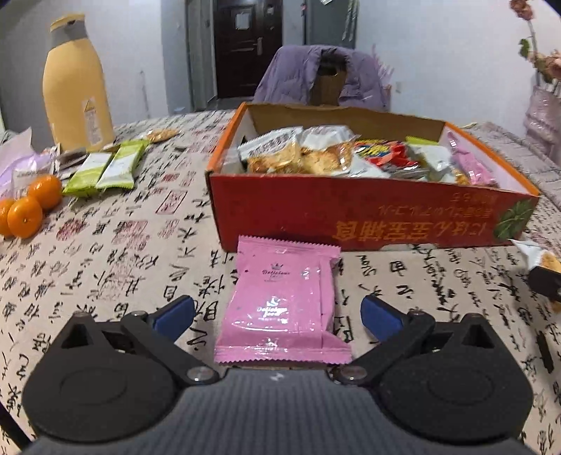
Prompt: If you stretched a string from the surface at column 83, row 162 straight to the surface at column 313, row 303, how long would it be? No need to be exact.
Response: 0.43 m.

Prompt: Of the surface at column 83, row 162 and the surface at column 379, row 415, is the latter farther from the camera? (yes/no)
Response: No.

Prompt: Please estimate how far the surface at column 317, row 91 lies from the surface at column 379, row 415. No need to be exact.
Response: 1.20 m.

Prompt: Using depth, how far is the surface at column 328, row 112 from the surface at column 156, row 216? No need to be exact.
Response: 0.27 m.

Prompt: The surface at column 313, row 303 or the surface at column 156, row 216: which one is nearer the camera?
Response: The surface at column 313, row 303.

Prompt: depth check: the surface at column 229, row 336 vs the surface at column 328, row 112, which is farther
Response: The surface at column 328, row 112.

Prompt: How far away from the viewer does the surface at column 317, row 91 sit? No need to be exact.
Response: 1.03 m.

